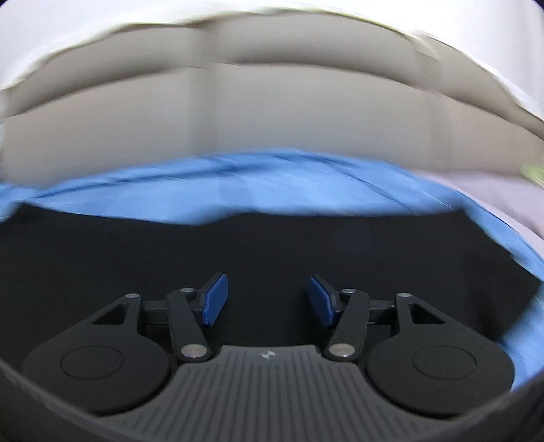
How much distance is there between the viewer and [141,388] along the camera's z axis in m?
0.04

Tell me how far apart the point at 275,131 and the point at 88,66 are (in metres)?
0.50

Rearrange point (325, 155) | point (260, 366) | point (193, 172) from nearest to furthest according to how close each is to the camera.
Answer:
1. point (260, 366)
2. point (193, 172)
3. point (325, 155)

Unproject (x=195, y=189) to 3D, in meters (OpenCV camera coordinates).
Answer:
(-0.110, -0.036, 0.361)

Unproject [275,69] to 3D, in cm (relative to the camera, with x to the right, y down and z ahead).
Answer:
(1.2, -32.3, 50.3)

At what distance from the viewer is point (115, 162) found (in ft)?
1.51

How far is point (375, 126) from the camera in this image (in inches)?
20.76

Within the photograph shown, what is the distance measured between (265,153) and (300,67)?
23.0cm

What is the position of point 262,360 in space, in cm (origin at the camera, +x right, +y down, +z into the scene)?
(-0.2, 3.5, 5.3)

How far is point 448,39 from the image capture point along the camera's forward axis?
560 mm

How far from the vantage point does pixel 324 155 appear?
499 millimetres

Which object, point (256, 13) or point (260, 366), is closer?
point (260, 366)

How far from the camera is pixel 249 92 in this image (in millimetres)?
495

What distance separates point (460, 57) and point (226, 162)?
85.9cm

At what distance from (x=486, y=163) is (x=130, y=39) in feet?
3.68

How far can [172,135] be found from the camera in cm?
48.6

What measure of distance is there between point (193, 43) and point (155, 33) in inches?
4.01

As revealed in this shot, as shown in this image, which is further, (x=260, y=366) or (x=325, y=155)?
(x=325, y=155)

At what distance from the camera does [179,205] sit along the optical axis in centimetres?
31.0

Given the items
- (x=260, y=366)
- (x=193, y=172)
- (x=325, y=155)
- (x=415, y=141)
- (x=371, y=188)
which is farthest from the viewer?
(x=415, y=141)

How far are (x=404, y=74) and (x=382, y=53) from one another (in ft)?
0.29

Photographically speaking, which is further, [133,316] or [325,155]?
[325,155]

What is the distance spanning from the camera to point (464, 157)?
0.61m
